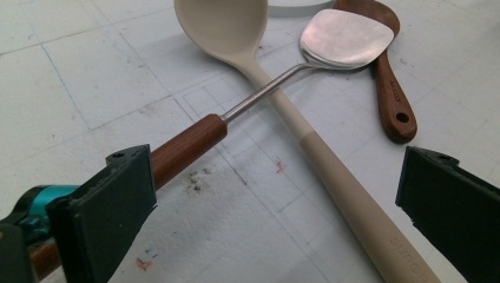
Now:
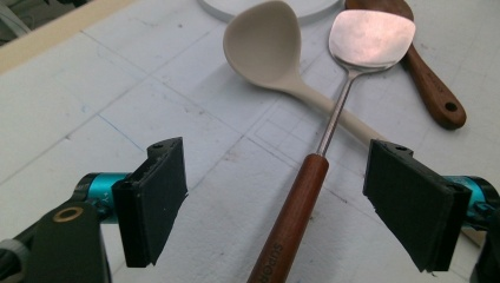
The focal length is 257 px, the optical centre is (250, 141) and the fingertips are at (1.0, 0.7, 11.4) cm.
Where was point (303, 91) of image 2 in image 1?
[251, 68]
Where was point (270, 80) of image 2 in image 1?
[222, 52]
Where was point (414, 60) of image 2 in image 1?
[381, 67]
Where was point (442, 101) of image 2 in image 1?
[395, 110]
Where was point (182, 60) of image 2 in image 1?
[149, 20]
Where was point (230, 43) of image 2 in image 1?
[186, 6]
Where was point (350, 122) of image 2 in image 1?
[282, 105]
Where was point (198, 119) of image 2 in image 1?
[135, 71]
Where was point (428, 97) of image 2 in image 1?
[383, 104]
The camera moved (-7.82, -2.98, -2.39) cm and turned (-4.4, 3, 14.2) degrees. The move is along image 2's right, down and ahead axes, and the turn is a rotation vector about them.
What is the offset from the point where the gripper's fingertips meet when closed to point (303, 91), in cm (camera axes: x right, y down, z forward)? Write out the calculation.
Match in image 1: (251, 68)
Lens distortion: small
Without the rotation = (251, 68) rotated by (4.4, -3, -14.2) degrees = (217, 50)
Shift in x = 217 - 303 = -86 px
Pixels from centre = 217 - 250 = -33 px
Depth = (focal length * move right - pixels from centre * move ahead) / shift = (257 * (-7.82) - (-33) * (-2.39)) / (-86) = (-2009.74 - 78.87) / (-86) = -2088.61 / (-86) = 24.3 cm
Right of the camera = (x - centre x) * depth / focal length = (303 - 250) * 24.3 / 257 = 5.0 cm
Down from the camera = (y - centre y) * depth / focal length = (91 - 141) * 24.3 / 257 = -4.7 cm
Offset = (right, down, depth) - fingertips = (5.0, -4.7, 24.3) - (1.0, 0.7, 11.4) = (4.0, -5.4, 12.9) cm
Would closing now pinch that exact spot? no
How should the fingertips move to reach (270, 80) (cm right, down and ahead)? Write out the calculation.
Match in image 1: (222, 52)
Lens distortion: small
Without the rotation = (222, 52) rotated by (4.4, -3, -14.2) degrees = (183, 40)
Shift in x = 183 - 270 = -87 px
Pixels from centre = 183 - 250 = -67 px
Depth = (focal length * move right - pixels from centre * move ahead) / shift = (257 * (-7.82) - (-67) * (-2.39)) / (-87) = (-2009.74 - 160.13) / (-87) = -2169.87 / (-87) = 24.9 cm
Right of the camera = (x - centre x) * depth / focal length = (270 - 250) * 24.9 / 257 = 1.9 cm
Down from the camera = (y - centre y) * depth / focal length = (80 - 141) * 24.9 / 257 = -5.9 cm
Offset = (right, down, depth) - fingertips = (1.9, -5.9, 24.9) - (1.0, 0.7, 11.4) = (0.9, -6.6, 13.5) cm
Would closing now pinch that exact spot? no
